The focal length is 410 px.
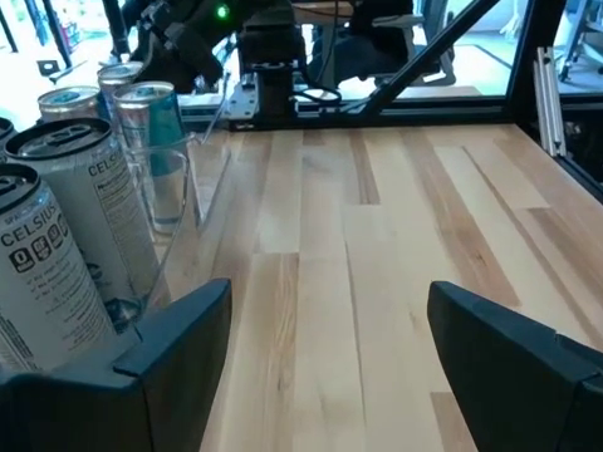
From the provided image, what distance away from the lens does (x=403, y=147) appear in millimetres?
564

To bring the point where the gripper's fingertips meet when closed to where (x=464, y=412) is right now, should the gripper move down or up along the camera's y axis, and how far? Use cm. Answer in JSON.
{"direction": "down", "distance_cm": 2.1}

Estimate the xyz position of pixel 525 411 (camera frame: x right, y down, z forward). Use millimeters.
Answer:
(38, 32, 69)

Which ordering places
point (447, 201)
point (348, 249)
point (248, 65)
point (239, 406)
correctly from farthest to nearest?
point (248, 65), point (447, 201), point (348, 249), point (239, 406)

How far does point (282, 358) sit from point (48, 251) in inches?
6.66

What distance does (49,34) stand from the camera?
12.382ft

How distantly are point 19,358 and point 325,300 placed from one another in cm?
21.0

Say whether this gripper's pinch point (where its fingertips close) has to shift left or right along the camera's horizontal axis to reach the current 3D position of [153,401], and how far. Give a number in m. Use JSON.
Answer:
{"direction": "left", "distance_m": 0.031}

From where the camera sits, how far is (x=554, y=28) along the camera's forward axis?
0.55 metres

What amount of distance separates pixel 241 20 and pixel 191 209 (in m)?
0.20

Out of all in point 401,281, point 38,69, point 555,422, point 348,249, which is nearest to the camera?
point 555,422

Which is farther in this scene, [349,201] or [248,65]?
[248,65]

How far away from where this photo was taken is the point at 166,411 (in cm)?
6.7

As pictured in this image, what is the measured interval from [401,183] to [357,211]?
0.265ft

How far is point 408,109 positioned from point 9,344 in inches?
23.04

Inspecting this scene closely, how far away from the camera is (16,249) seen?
16.6 cm

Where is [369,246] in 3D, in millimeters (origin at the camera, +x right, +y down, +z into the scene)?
(65, 20, 388)

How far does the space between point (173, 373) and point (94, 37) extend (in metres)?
4.55

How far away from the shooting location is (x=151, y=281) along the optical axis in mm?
271

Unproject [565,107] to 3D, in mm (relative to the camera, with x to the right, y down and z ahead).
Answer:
(390, -175, 602)

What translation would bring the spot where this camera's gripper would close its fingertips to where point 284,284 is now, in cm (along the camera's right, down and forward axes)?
(-2.3, 3.0, 24.0)

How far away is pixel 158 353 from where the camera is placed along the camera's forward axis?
0.216 feet

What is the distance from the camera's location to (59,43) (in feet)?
11.95

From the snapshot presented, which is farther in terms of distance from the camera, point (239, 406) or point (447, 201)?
point (447, 201)

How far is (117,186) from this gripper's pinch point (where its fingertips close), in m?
0.17

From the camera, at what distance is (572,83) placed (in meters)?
3.00

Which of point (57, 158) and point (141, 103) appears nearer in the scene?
point (57, 158)
